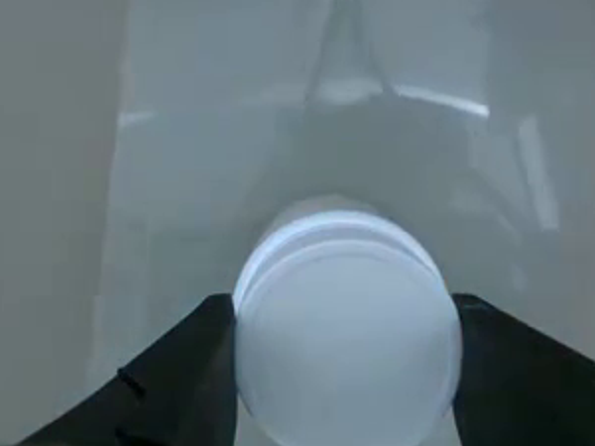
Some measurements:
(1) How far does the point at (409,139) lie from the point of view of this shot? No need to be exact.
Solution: 0.16 metres
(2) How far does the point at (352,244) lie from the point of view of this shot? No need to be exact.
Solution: 0.10 metres
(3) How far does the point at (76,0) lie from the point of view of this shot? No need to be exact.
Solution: 0.17 metres
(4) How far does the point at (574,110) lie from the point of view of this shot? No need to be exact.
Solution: 0.16 metres
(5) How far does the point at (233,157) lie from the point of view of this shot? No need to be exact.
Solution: 0.17 metres
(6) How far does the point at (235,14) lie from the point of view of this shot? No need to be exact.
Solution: 0.16 metres
